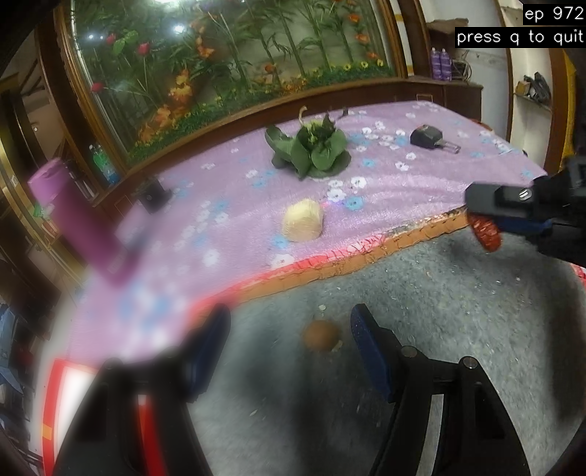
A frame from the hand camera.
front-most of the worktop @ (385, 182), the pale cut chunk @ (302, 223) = the pale cut chunk
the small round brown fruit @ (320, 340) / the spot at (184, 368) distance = 93 mm
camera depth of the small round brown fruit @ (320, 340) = 137 mm
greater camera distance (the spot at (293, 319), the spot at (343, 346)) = the spot at (293, 319)
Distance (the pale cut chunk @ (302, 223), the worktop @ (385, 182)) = 126 mm
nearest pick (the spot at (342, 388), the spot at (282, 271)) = the spot at (342, 388)
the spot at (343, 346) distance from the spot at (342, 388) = 30 mm
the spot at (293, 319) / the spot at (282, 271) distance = 45 mm
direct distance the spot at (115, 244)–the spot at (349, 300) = 313 mm
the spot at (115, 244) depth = 253 mm
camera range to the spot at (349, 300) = 163 mm
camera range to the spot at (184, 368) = 65 mm
